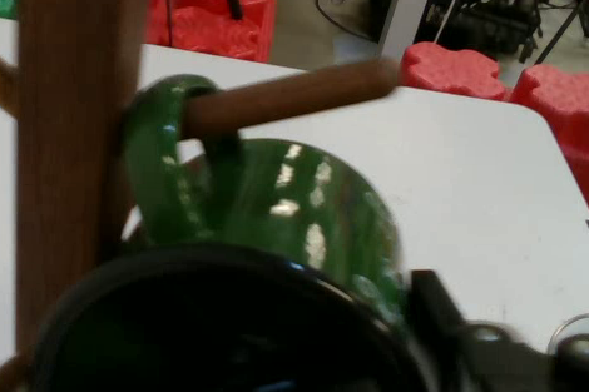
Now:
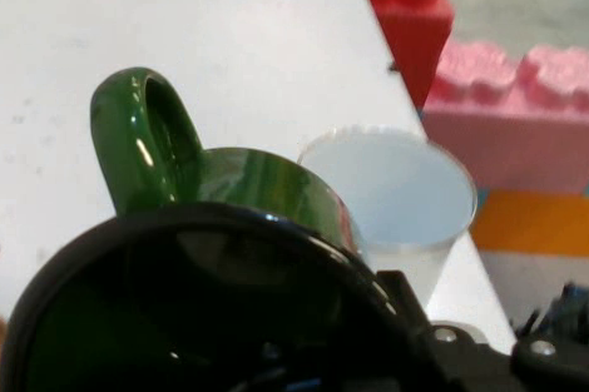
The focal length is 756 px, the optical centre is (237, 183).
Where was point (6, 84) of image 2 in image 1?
hidden
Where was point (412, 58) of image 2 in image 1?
hidden
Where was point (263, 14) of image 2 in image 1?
[443, 144]
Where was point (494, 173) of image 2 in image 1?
out of view
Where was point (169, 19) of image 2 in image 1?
[344, 137]
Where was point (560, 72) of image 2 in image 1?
out of view
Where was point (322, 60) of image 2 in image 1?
[512, 204]
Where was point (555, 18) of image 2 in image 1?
out of view
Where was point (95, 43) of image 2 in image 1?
hidden
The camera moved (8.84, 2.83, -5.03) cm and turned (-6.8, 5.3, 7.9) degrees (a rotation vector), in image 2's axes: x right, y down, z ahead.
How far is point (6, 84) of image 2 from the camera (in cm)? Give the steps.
Same point in image 1: hidden, so can't triangulate
Depth ≈ 65.1 cm
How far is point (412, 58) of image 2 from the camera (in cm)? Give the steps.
Same point in image 1: hidden, so can't triangulate
Depth ≈ 104.1 cm
